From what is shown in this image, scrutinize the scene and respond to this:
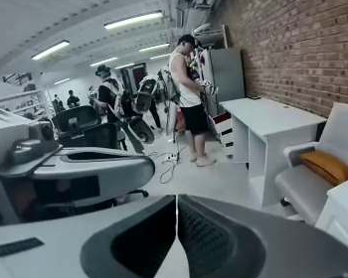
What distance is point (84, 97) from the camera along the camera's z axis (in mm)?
3984

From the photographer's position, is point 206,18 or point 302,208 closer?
point 302,208

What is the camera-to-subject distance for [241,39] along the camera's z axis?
74.68 inches

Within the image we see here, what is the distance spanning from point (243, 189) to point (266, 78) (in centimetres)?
135.0

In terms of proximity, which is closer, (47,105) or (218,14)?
(218,14)

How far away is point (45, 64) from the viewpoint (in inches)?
136.77

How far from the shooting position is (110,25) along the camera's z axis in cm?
236.0

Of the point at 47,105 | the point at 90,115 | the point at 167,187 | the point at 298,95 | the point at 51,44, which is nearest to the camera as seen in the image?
the point at 90,115

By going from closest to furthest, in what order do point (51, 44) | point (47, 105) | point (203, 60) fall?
point (203, 60) → point (51, 44) → point (47, 105)

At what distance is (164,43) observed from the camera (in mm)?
3462

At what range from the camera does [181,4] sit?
8.167 feet

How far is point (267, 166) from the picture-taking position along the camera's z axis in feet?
3.287

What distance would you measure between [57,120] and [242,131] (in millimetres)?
1821

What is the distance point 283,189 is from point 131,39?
4340mm

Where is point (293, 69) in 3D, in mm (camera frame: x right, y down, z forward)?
(1124, -625, 1085)

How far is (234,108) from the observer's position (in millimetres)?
1596

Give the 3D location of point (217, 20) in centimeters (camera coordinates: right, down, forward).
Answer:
(92.3, -249.8, 254.8)

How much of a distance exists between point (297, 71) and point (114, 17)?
3.515 metres

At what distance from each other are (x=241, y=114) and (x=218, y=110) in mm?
945

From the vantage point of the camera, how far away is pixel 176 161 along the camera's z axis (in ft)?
7.522

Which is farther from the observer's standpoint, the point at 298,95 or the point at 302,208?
the point at 298,95

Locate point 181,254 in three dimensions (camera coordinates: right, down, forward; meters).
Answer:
(0.053, 0.890, 1.028)

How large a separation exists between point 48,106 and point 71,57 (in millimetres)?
1596
